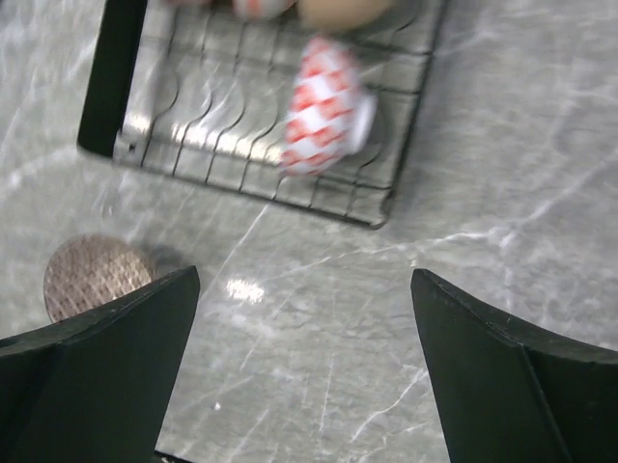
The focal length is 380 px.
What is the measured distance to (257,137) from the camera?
0.388 m

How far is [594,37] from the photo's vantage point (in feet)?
1.133

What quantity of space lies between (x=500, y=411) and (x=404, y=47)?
35.7cm

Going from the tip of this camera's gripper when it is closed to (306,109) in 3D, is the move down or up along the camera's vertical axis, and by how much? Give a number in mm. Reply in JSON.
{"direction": "up", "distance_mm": 101}

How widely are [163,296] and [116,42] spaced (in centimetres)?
32.6

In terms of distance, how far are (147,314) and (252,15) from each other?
29.6cm

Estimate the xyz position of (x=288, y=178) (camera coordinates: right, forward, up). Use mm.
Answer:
(-28, 387, 51)

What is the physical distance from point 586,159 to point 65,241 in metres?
0.547

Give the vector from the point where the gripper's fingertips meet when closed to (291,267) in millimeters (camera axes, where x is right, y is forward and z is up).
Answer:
(-21, 245, -21)

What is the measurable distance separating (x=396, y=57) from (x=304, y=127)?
0.524 ft

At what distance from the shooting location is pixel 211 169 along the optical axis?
39.7 cm

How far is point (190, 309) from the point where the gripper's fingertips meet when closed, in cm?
4.4

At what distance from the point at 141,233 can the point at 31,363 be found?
0.375 meters

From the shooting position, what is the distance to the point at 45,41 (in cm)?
41.1

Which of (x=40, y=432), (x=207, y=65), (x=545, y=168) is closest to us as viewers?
(x=40, y=432)

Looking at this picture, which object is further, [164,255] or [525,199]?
[164,255]

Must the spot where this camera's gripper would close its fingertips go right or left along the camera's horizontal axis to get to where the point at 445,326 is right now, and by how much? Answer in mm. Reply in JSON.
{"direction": "right", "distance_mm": 43}

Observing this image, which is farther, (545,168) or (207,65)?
(207,65)

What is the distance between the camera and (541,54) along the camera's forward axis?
1.153 feet

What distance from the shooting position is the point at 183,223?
1.328 ft

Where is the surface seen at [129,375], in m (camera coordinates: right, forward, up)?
(-0.048, 0.097, -0.038)

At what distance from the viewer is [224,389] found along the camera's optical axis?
16.22 inches

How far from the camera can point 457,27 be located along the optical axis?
1.177ft

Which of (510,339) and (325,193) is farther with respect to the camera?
(325,193)

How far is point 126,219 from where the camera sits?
41.3 centimetres

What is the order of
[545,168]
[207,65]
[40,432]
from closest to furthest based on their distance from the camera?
[40,432]
[545,168]
[207,65]

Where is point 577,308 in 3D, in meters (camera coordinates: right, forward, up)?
(0.253, 0.363, -0.076)
